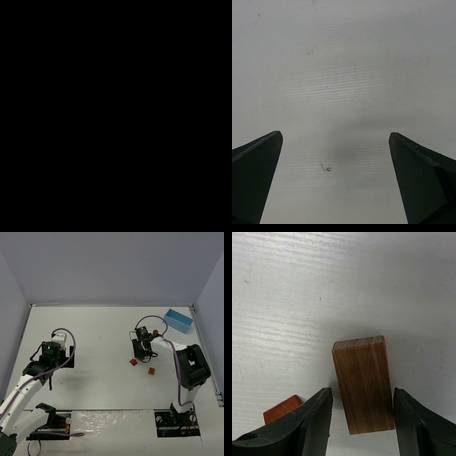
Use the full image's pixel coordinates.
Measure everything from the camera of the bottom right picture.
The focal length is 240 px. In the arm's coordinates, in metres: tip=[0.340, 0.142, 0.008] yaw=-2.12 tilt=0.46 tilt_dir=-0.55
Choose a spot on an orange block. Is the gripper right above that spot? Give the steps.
Orange block: pixel (283, 408)
Where the gripper would land: (361, 393)
Offset right in the image ≈ -0.052 m
Offset up in the image ≈ -0.012 m
Image right, in the arm's axes = (cos(yaw), sin(yaw)) = (cos(-2.12), sin(-2.12)) = (-0.522, -0.853)
Image up, in the arm's axes = (-sin(yaw), cos(yaw)) = (0.853, -0.522)
Move = offset right × image right + offset up × image up = -0.052 × (-0.522, -0.853) + (-0.012) × (0.853, -0.522) = (0.017, 0.051) m
Target = tip + move = (0.340, 0.142) + (0.017, 0.051) = (0.357, 0.193) m
Length of the move = √(0.017² + 0.051²) = 0.054 m
Lined up (within 0.02 m)? 0.054 ≥ 0.02, so no
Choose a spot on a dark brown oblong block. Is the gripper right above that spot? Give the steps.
Dark brown oblong block: pixel (361, 370)
Where the gripper would land: (361, 393)
Offset right in the image ≈ 0.000 m
Offset up in the image ≈ 0.021 m
Image right, in the arm's axes = (cos(yaw), sin(yaw)) = (cos(-2.12), sin(-2.12)) = (-0.522, -0.853)
Image up, in the arm's axes = (-sin(yaw), cos(yaw)) = (0.853, -0.522)
Move = offset right × image right + offset up × image up = 0.000 × (-0.522, -0.853) + 0.021 × (0.853, -0.522) = (0.018, -0.011) m
Target = tip + move = (0.340, 0.142) + (0.018, -0.011) = (0.358, 0.131) m
Length of the move = √(0.018² + (-0.011)²) = 0.021 m
Lined up (within 0.02 m)? 0.021 ≥ 0.02, so no
